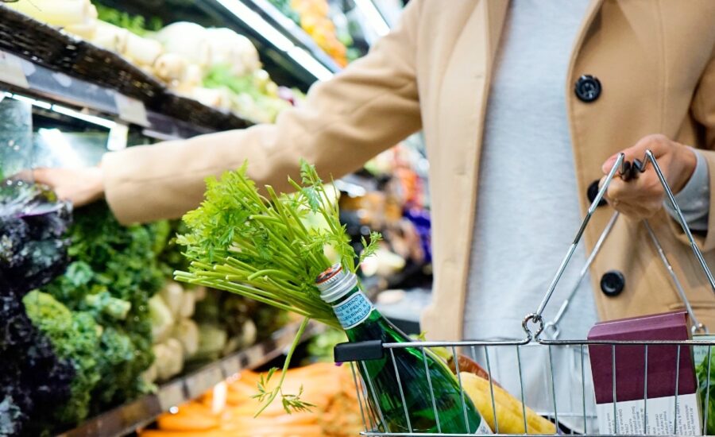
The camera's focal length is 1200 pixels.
[request] Checking: how far is the black handle grip from my camera right now (m)?
[reply] Approximately 1.15 m.
[request] From the viewpoint of this shot, is the leafy green vegetable at 268,245 under 1.8 m away? (Y/N)
[reply] Y.
[request] What distance separates the purple box from the camera (m)?
[reply] Approximately 1.20 m.
